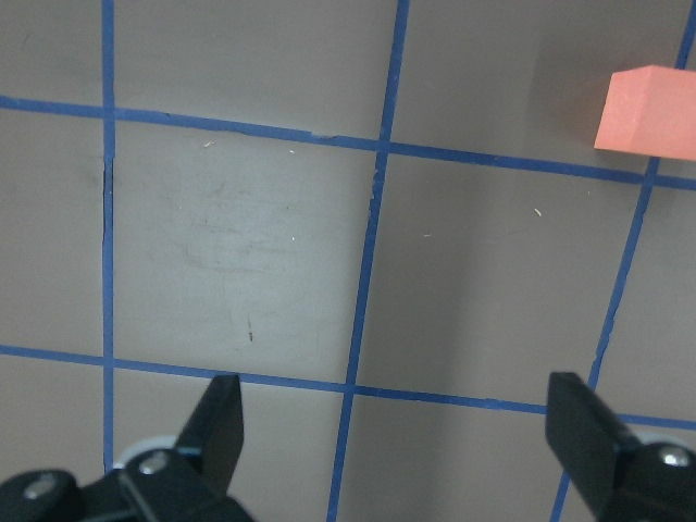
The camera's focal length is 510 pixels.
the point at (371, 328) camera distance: 49 centimetres
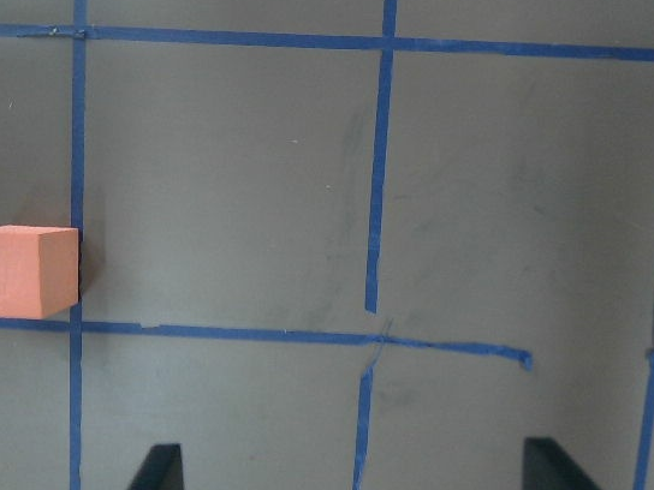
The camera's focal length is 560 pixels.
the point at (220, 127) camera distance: 45 centimetres
